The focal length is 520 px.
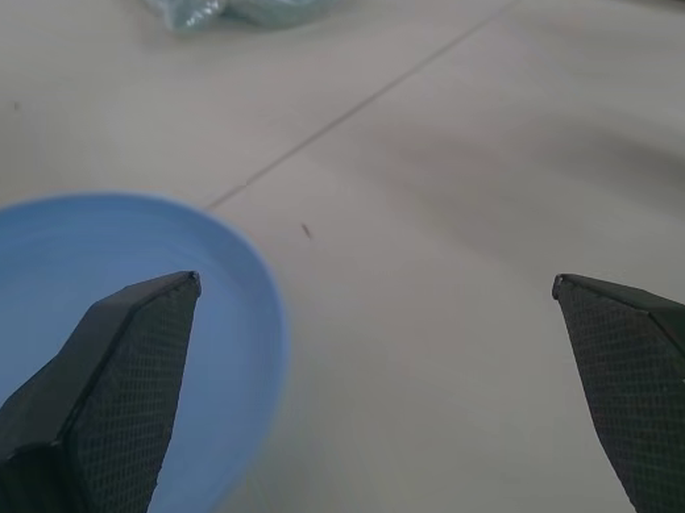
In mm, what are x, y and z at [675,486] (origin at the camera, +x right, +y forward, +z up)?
(44, 69, -30)

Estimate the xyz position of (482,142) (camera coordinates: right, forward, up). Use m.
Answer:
(0.099, 0.369, 0.081)

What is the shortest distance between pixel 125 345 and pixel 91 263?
209 mm

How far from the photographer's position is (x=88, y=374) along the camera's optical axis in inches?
2.47

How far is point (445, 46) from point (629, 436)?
0.46m

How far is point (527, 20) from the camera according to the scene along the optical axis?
53.5cm

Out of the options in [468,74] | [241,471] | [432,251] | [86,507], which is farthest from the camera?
[468,74]

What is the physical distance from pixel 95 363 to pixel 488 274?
0.776ft

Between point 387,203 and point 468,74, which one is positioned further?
point 468,74

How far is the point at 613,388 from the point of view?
84mm

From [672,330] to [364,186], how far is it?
0.26 metres

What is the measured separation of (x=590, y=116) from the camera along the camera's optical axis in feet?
1.33

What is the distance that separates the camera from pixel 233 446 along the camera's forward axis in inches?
7.19

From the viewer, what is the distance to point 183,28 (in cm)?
44.9

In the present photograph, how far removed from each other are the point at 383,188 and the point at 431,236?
0.05 m

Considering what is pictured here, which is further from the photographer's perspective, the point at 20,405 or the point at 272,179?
the point at 272,179

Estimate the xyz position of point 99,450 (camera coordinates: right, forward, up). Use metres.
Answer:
(-0.029, 0.062, -0.024)

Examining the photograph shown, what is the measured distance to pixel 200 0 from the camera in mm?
446

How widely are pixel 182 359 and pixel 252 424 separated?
10.7 cm

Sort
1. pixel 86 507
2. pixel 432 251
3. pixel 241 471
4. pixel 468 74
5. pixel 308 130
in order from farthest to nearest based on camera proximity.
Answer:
1. pixel 468 74
2. pixel 308 130
3. pixel 432 251
4. pixel 241 471
5. pixel 86 507

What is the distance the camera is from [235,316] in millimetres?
232

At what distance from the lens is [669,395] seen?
0.231 feet

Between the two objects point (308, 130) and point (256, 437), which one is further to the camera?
point (308, 130)
